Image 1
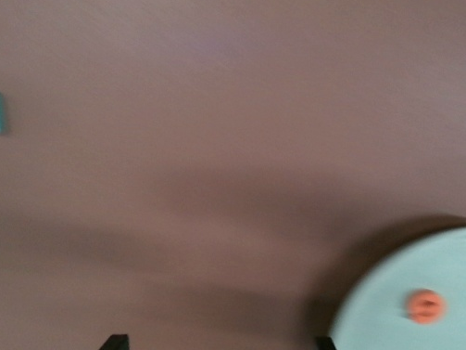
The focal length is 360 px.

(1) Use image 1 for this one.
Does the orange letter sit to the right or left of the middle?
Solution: right
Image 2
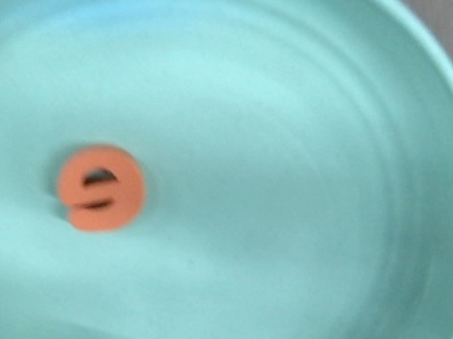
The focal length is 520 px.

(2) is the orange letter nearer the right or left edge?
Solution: left
